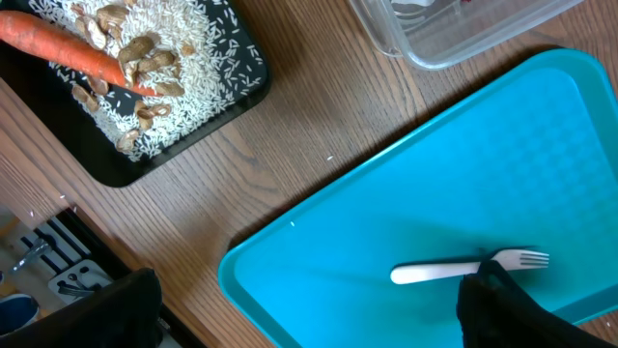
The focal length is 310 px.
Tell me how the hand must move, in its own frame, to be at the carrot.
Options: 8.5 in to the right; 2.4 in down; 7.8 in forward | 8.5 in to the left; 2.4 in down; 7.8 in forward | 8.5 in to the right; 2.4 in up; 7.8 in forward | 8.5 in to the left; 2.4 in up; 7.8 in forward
8.5 in to the left; 2.4 in up; 7.8 in forward
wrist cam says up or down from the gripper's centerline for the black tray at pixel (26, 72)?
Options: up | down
up
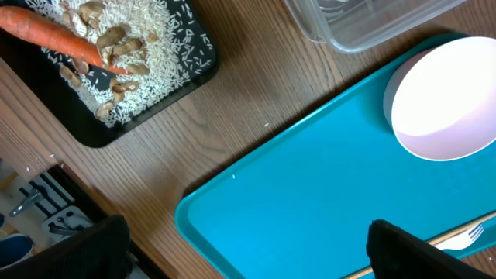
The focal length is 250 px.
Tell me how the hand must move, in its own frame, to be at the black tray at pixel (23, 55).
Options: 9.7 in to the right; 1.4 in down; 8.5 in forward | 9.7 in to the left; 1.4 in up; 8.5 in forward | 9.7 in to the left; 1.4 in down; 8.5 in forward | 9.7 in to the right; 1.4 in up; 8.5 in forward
9.7 in to the left; 1.4 in up; 8.5 in forward
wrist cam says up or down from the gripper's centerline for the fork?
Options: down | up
down
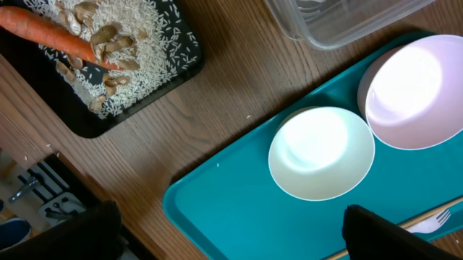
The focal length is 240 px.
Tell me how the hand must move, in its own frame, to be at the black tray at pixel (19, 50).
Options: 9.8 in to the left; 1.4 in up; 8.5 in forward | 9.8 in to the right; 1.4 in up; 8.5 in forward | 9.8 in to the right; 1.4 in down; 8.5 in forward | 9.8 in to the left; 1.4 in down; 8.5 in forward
9.8 in to the left; 1.4 in up; 8.5 in forward
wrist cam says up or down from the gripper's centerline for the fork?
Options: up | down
down
